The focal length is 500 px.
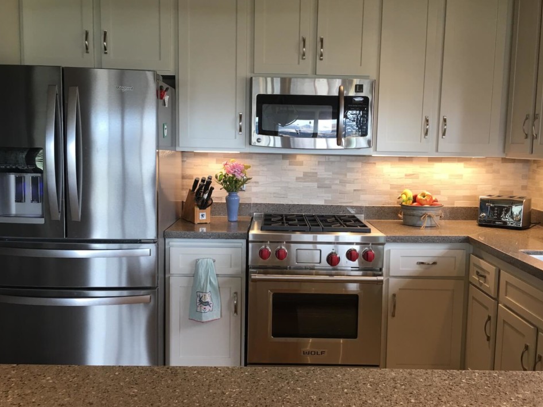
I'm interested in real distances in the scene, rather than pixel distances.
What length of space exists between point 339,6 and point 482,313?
199cm

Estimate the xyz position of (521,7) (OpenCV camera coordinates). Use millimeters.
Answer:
(1502, -1179, 2992)

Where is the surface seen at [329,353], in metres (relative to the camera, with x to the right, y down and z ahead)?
(0.33, 0.87, 2.91)

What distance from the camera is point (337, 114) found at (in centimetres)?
313

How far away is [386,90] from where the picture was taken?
314 centimetres

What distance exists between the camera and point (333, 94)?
10.2ft

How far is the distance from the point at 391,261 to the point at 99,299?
165 cm

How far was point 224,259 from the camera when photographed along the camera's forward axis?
293 centimetres

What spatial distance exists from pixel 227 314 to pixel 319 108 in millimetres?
1370

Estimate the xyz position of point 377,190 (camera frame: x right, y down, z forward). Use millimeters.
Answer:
(750, -89, 3530)

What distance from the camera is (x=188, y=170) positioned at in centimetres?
351

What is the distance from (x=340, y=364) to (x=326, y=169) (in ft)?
4.32

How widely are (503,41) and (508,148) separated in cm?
67

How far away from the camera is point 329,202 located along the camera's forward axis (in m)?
3.55

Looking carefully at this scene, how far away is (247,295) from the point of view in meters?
2.93

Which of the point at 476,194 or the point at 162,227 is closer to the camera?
the point at 162,227

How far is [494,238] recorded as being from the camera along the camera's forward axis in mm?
2839

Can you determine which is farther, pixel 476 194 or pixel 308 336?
pixel 476 194

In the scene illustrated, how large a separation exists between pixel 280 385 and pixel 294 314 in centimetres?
190

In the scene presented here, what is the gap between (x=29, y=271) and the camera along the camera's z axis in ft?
9.07
